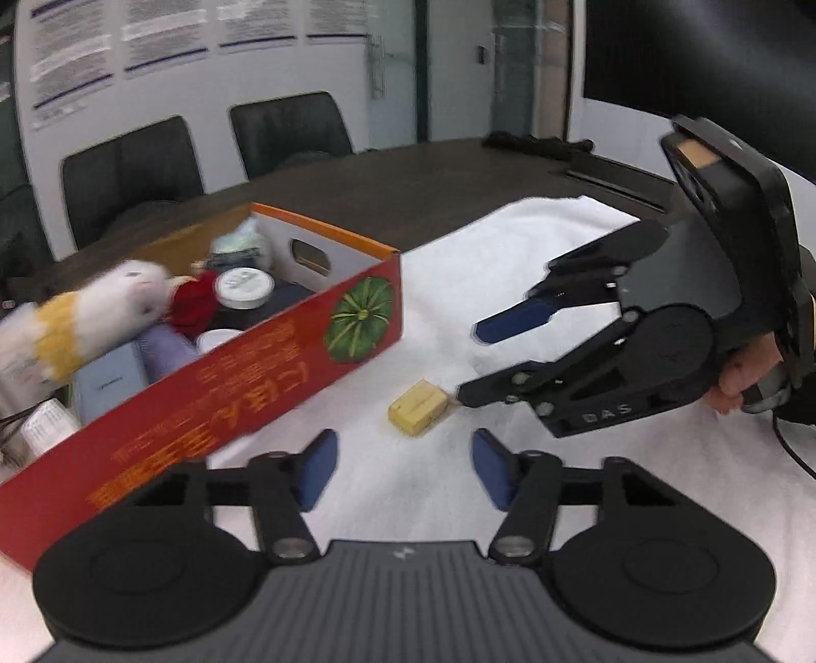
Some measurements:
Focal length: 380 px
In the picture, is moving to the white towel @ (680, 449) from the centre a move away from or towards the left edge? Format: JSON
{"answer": "away from"}

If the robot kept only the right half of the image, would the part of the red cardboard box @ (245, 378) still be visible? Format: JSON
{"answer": "no"}

